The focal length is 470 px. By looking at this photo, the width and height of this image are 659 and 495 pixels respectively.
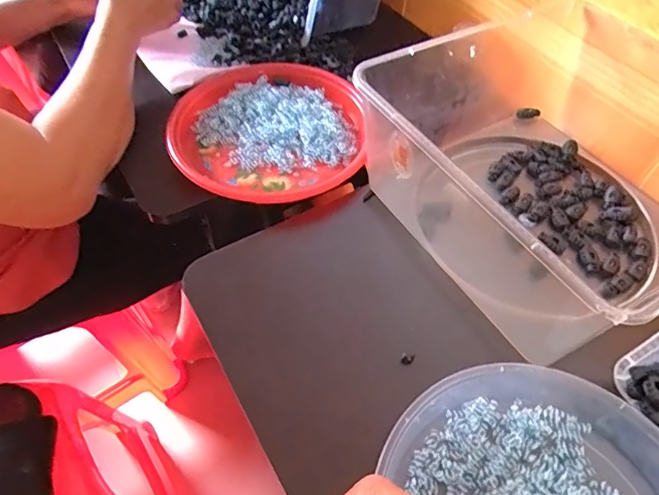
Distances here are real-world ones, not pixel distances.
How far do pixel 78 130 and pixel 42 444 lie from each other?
423mm

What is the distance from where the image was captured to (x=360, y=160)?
526 mm

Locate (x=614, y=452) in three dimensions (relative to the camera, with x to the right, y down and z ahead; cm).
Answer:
(22.6, 16.3, 37.3)

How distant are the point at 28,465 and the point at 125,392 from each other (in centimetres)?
46.7

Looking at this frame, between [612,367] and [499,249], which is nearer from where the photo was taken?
[612,367]

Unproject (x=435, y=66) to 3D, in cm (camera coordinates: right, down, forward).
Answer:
(10.7, -18.2, 47.2)

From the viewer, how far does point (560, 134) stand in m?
0.60

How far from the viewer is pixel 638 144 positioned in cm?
53.0

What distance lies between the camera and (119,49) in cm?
59.5

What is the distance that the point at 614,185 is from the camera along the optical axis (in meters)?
0.53

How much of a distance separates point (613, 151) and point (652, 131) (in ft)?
0.18

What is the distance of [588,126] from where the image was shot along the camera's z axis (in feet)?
1.89

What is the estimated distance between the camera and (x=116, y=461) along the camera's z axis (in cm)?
102.6

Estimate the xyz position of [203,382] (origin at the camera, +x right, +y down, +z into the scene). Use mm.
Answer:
(-321, 343, 1192)

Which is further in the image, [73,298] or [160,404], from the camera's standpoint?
[160,404]

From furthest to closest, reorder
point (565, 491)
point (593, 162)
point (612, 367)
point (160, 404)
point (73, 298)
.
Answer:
point (160, 404), point (73, 298), point (593, 162), point (612, 367), point (565, 491)

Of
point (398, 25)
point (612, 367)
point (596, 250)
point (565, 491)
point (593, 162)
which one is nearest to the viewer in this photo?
point (565, 491)

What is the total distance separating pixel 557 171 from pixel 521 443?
0.33 metres

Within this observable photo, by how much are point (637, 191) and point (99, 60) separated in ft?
2.15

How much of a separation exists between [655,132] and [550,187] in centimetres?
12.0

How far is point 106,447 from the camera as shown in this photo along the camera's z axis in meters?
1.03

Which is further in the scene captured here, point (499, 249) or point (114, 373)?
point (114, 373)

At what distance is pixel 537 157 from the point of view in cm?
56.1
